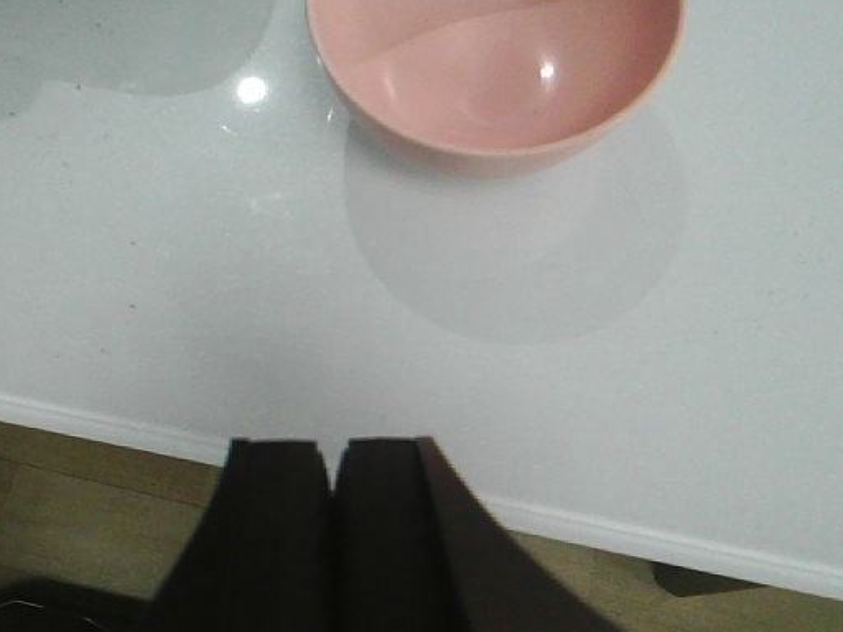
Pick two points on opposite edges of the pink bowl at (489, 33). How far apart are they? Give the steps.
True size ≈ 12.6 cm
Opposite edges: (313, 36), (679, 36)
Size in pixels = 679 - 313 = 366 px
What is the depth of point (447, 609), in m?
0.078
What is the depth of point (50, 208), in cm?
33.9
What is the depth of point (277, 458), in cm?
10.3
